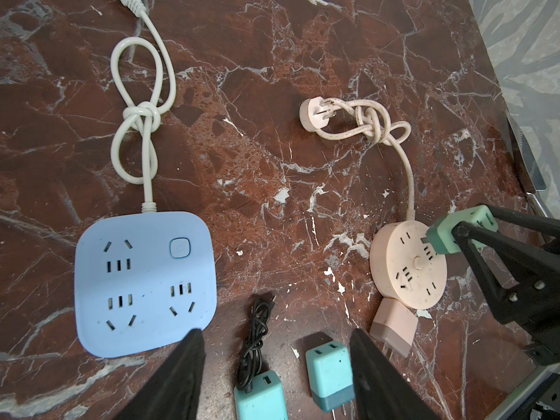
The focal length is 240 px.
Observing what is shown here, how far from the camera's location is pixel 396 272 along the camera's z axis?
0.28 meters

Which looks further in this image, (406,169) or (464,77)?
(464,77)

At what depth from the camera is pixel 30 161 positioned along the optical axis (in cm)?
19.6

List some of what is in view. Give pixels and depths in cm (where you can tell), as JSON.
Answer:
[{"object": "coiled black cable", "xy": [256, 335]}, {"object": "pink adapter", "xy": [393, 324], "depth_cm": 26.5}, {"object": "round pink socket", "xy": [408, 268], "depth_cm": 28.4}, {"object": "blue power strip", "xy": [144, 284], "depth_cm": 18.3}, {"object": "marble floor", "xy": [272, 163], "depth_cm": 27.6}, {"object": "knotted pink cord", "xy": [373, 123]}]

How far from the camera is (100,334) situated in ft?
0.55

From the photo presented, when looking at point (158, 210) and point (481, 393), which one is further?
point (481, 393)

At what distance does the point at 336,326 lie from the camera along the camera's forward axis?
26.8 cm

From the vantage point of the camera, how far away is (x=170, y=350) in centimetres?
20.7

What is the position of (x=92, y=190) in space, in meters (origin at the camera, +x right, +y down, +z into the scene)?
(-0.166, -0.016, 0.207)

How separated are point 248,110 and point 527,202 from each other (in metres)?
0.56

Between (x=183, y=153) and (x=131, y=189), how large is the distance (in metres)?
0.06

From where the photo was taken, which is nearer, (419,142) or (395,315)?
(395,315)

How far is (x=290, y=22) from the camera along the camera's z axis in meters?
0.33

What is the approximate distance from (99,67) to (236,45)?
148 millimetres

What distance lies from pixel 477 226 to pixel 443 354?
20.8 centimetres

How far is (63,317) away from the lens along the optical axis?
0.18m

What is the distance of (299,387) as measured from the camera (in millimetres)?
241

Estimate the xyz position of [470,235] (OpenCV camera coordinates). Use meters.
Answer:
(0.166, 0.021, 0.206)
